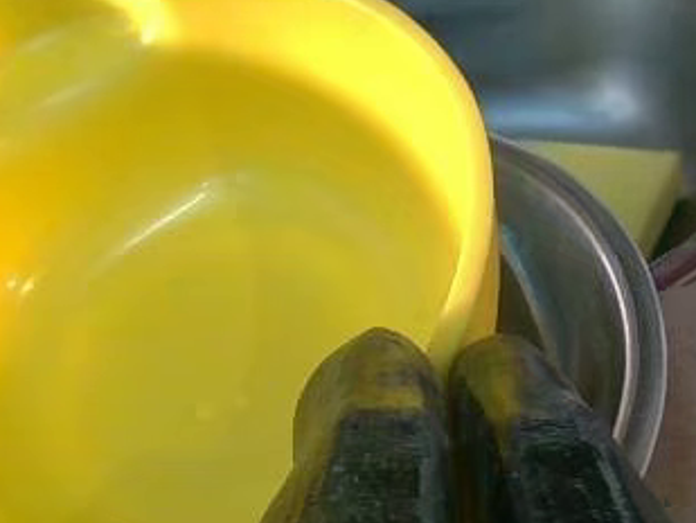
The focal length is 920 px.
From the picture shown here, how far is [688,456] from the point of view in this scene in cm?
15.7

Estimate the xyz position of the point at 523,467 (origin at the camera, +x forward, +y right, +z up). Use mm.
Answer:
(69, 14, -16)

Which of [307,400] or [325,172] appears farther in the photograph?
[325,172]

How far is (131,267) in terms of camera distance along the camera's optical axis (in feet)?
0.62

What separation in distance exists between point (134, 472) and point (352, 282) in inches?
2.11

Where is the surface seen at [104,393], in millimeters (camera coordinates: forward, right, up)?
(177, -48, -26)

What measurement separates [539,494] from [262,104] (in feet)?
0.42

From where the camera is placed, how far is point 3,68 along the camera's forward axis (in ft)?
0.60

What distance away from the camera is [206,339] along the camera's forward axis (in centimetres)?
17.8

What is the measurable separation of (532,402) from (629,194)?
363 millimetres

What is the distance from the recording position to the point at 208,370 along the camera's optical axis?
0.17 meters

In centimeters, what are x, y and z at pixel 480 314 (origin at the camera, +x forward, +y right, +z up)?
(11.0, 1.6, -0.7)

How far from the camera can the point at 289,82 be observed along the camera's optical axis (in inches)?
6.82

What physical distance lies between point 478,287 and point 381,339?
0.060 ft

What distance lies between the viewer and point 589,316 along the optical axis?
15.7cm

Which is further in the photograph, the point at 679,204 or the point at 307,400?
the point at 679,204

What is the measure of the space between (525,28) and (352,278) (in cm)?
34.9

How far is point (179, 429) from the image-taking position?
169mm

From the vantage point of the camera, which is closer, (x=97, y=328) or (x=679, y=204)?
(x=97, y=328)

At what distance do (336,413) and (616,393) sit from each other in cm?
8.8

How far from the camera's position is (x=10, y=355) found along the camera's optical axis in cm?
18.1

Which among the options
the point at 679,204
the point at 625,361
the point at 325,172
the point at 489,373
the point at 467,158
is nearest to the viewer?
the point at 489,373

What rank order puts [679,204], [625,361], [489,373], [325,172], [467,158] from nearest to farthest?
[489,373] < [467,158] < [625,361] < [325,172] < [679,204]
